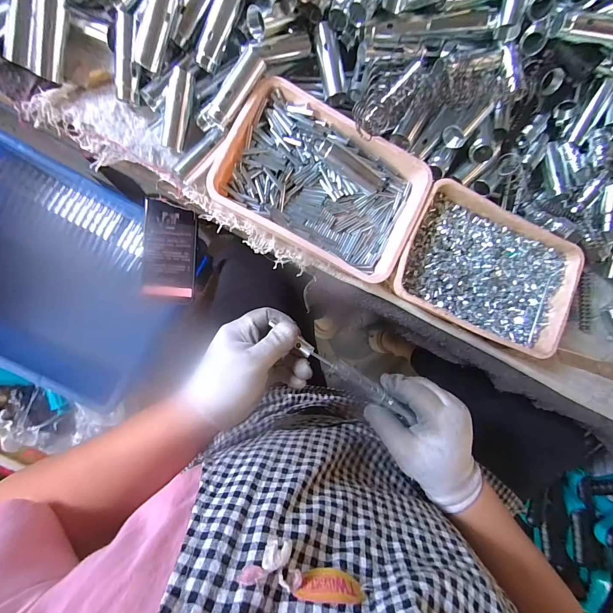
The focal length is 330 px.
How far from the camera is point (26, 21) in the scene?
0.314m

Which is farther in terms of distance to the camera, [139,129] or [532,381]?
[532,381]

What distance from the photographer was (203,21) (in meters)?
0.325

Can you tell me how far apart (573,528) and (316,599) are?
723 millimetres

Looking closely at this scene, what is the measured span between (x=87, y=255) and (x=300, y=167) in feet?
1.499

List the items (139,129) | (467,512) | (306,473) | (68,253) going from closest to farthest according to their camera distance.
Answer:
(306,473) < (467,512) < (139,129) < (68,253)

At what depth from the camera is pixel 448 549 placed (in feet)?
0.756

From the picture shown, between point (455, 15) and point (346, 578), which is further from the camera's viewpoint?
point (455, 15)

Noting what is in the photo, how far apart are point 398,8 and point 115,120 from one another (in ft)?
0.974

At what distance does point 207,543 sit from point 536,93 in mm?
524

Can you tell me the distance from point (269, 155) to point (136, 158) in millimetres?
131

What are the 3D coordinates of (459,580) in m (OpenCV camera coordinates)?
(0.098, 0.174, 0.199)

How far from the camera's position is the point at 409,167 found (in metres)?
0.346

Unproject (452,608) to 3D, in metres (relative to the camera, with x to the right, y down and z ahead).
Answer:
(0.085, 0.176, 0.181)

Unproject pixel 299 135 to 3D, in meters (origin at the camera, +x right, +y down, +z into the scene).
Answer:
(-0.006, -0.175, 0.344)

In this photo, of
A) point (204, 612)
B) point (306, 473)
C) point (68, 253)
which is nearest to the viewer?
point (204, 612)

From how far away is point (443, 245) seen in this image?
1.209 feet

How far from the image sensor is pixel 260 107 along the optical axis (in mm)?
336

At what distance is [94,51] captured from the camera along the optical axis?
34.3cm

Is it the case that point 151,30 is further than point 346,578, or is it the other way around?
point 151,30

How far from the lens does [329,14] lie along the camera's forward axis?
0.335m

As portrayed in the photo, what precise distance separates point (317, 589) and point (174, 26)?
46.3 cm

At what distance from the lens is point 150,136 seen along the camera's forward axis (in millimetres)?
349
